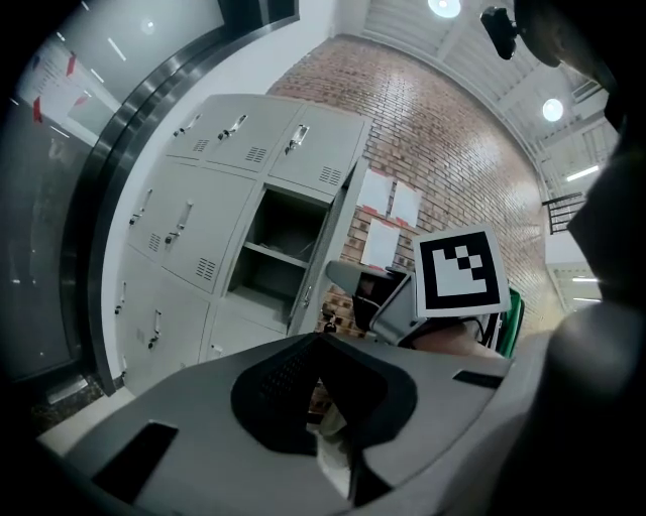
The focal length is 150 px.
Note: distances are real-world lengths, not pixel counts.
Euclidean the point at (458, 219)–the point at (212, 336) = 1797 millimetres.
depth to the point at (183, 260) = 434 millimetres.
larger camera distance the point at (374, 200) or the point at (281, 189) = The point at (374, 200).
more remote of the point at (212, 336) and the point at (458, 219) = The point at (458, 219).
